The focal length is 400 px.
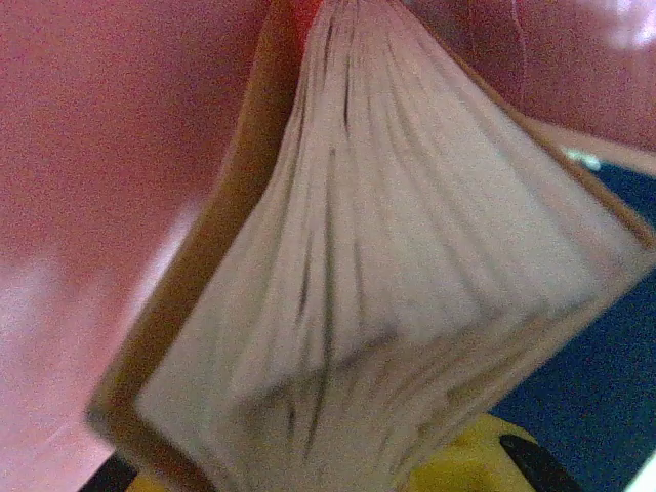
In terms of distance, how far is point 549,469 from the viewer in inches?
2.25

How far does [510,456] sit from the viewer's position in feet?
0.190

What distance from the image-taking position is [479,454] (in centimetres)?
5.9

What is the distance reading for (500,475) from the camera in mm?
56

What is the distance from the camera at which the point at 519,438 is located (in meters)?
0.064

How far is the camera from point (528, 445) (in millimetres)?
62

